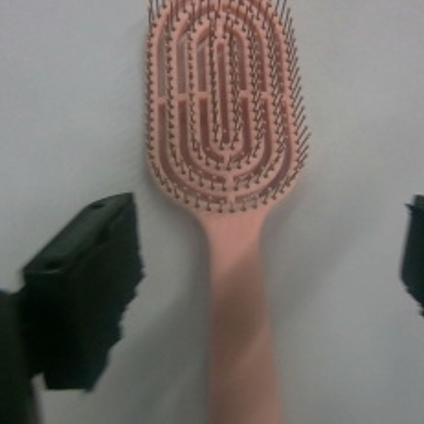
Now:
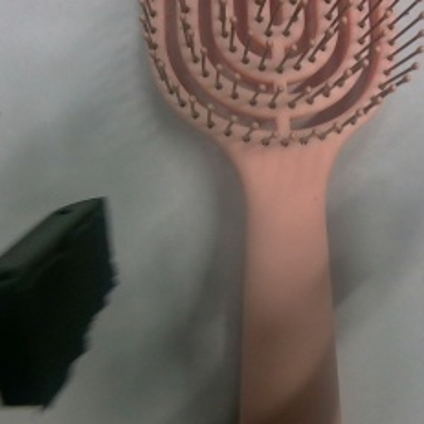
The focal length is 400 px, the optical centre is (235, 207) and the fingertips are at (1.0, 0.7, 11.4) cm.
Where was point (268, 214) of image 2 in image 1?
[223, 255]
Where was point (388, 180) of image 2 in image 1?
[307, 238]
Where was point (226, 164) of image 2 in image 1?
[197, 227]
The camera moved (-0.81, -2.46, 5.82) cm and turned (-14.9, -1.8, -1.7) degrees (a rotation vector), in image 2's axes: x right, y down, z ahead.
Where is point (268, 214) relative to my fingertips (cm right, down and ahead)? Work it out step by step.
Match in image 1: (223, 255)
Lens distortion: small
Without the rotation = (223, 255) rotated by (14.9, 1.8, 1.7) degrees = (236, 150)
Disparity in y = 150 - 214 = -64 px
Pixels from centre = 150 - 207 = -57 px
Depth = (focal length · move down - pixels from centre · move ahead) / disparity = (400 · (-2.46) - (-57) · 5.82) / (-64) = (-984 - (-331.74)) / (-64) = -652.26 / (-64) = 10.2 cm
Right of the camera = (x - centre x) · depth / focal length = (268 - 235) · 10.2 / 400 = 0.8 cm
Down from the camera = (y - centre y) · depth / focal length = (214 - 207) · 10.2 / 400 = 0.2 cm
From the fingertips = (right, down, depth) - fingertips = (0.8, 0.2, 10.2) - (1.0, 0.7, 11.4) = (-0.2, -0.5, -1.2) cm
If I closed now, would that point be between the fingertips? yes
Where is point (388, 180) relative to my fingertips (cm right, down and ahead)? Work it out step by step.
Match in image 1: (307, 238)
Lens distortion: small
Without the rotation = (307, 238) rotated by (14.9, 1.8, 1.7) degrees = (322, 135)
Disparity in x = 322 - 388 = -66 px
Pixels from centre = 322 - 235 = 87 px
Depth = (focal length · move right - pixels from centre · move ahead) / disparity = (400 · (-0.81) - 87 · 5.82) / (-66) = (-324 - 506.34) / (-66) = -830.34 / (-66) = 12.6 cm
Right of the camera = (x - centre x) · depth / focal length = (388 - 235) · 12.6 / 400 = 4.8 cm
Down from the camera = (y - centre y) · depth / focal length = (180 - 207) · 12.6 / 400 = -0.9 cm
From the fingertips = (right, down, depth) - fingertips = (4.8, -0.9, 12.6) - (1.0, 0.7, 11.4) = (3.8, -1.6, 1.2) cm
If I closed now, would that point be between the fingertips? no
